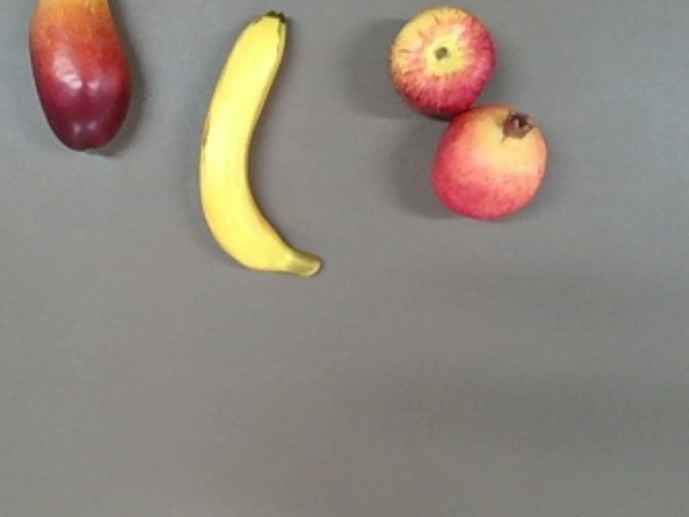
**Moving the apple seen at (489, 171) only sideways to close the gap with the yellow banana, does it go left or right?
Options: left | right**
left

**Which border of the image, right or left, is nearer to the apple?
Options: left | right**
right

